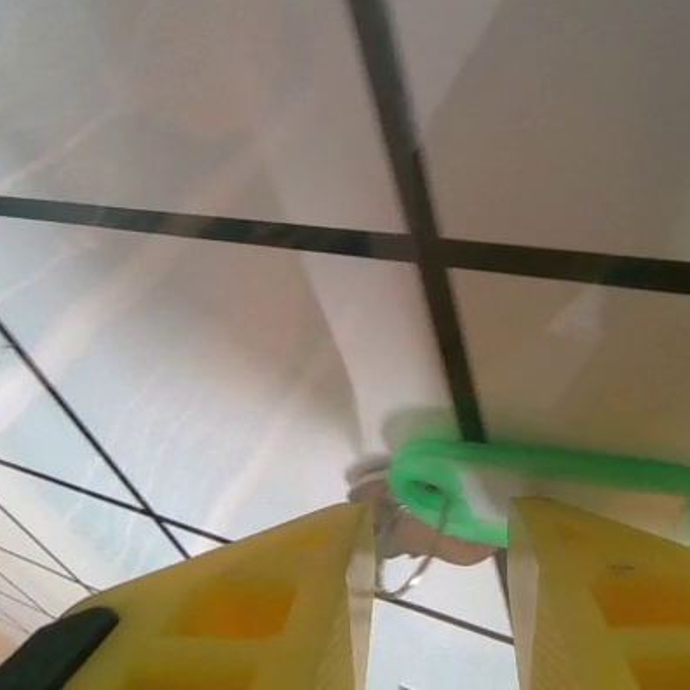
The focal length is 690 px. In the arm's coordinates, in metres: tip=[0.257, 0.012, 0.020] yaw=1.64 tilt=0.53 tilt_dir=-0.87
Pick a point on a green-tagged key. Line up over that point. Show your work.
Green-tagged key: at (565, 464)
Going straight down, the gripper lands at: (459, 492)
Error right in the image ≈ 0.014 m
Error up in the image ≈ 0.013 m
Image right, in the arm's axes = (cos(yaw), sin(yaw)) = (cos(1.64), sin(1.64)) = (-0.069, 0.998)
Image up, in the arm's axes = (-sin(yaw), cos(yaw)) = (-0.998, -0.069)
Move = error right × image right + error up × image up = 0.014 × (-0.069, 0.998) + 0.013 × (-0.998, -0.069) = (-0.014, 0.013) m
Target = tip + move = (0.257, 0.012) + (-0.014, 0.013) = (0.243, 0.025) m
Distance to move = √((-0.014)² + 0.013²) = 0.019 m
Lined up before the move (within 0.02 m)? 0.019 < 0.02, so yes
